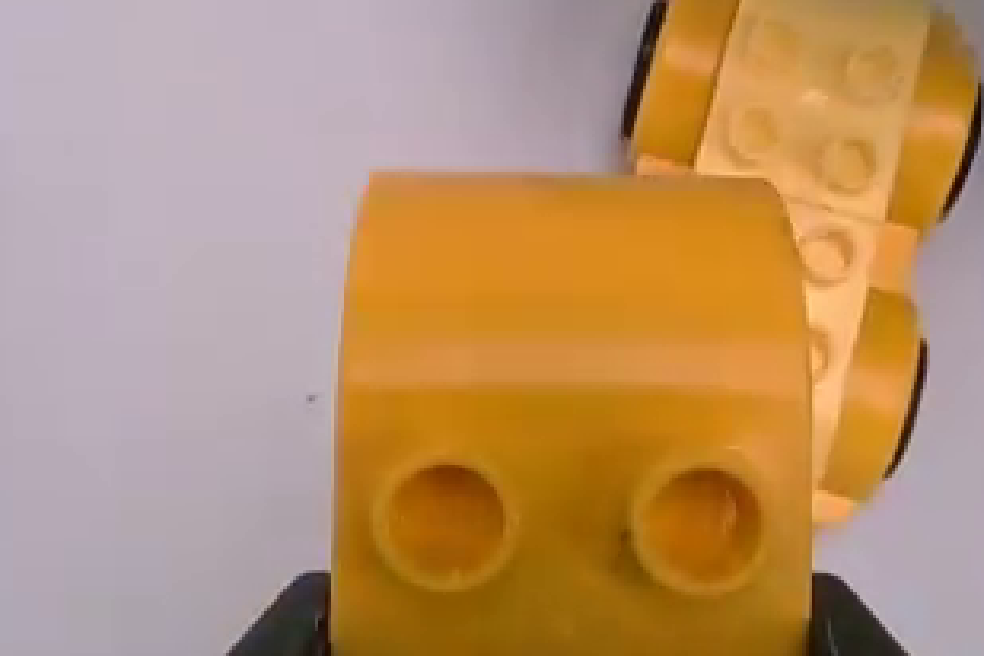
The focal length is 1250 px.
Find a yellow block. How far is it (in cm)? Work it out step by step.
Pixel: (574, 406)
Edge pixels: (336, 560), (808, 567)
Size in pixels = sqrt((808 - 336)**2 + (567 - 560)**2) = 472 px
Real size ~ 3.2 cm
Distance = focal length * real size / size in pixels = 1250 * 3.2 / 472 = 8.5 cm
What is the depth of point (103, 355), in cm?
23.2
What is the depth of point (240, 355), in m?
0.232
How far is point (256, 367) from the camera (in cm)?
23.2
